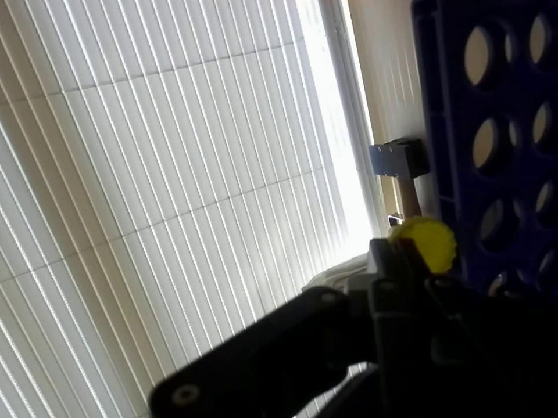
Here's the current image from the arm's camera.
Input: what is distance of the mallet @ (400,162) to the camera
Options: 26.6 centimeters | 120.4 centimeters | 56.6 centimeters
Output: 56.6 centimeters
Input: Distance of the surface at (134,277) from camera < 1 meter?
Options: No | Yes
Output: Yes
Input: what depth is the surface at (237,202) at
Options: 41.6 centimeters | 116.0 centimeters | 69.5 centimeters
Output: 69.5 centimeters
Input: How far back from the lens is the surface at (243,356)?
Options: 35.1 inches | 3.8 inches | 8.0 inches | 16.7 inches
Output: 3.8 inches
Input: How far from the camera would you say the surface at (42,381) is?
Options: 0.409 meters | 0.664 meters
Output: 0.664 meters
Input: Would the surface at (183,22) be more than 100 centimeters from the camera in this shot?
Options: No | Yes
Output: No
